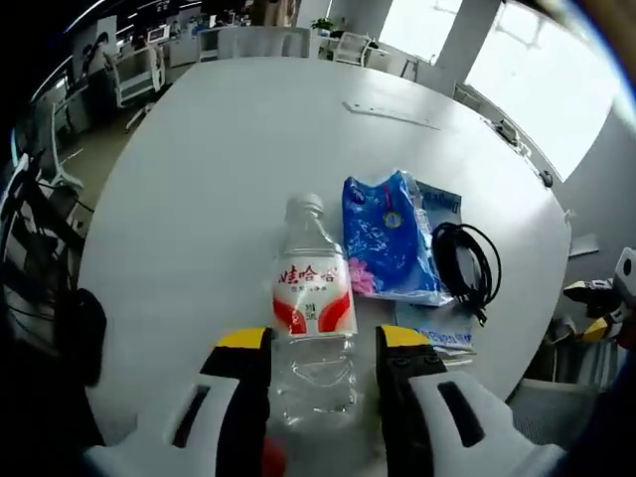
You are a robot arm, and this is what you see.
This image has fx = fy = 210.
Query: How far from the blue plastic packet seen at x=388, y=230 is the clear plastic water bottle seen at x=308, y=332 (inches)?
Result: My estimate is 5 inches.
